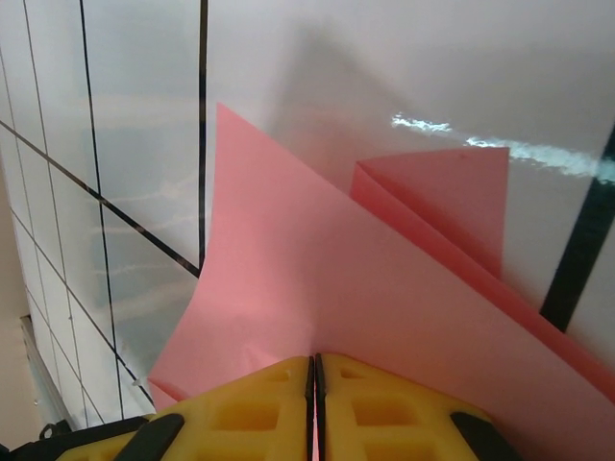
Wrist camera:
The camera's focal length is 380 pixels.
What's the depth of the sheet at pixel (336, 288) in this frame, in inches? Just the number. 3.2
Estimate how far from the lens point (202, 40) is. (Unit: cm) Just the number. 10.6
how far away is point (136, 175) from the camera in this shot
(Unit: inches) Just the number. 6.2
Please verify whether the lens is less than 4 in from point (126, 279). No.
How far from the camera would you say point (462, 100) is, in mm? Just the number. 60
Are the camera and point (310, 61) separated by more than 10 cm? No.
